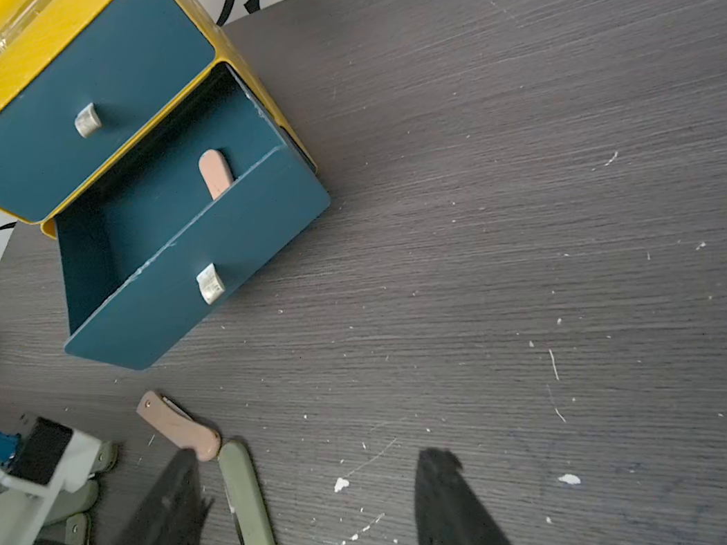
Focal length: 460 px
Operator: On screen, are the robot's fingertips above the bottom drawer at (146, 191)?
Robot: nope
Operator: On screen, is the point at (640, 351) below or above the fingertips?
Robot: above
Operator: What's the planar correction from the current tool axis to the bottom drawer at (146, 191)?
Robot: left by 15.2 centimetres and down by 8.1 centimetres
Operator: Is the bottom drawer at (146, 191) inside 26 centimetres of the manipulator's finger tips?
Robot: nope
